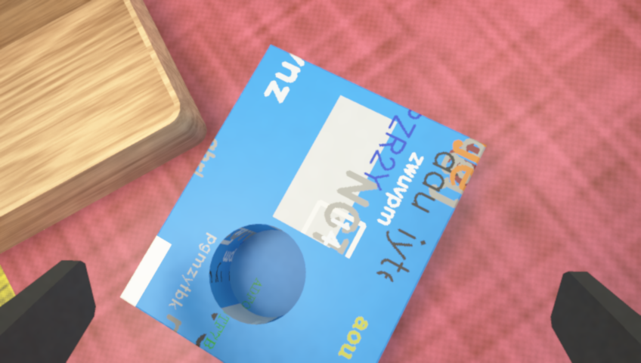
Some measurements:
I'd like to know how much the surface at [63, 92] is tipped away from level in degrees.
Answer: 0
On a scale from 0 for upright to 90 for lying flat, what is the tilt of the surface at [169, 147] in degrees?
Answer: 0
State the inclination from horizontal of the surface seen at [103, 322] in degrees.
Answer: 0
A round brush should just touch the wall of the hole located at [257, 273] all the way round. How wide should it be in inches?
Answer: 1.1
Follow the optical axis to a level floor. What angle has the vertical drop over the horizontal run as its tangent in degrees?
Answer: 77
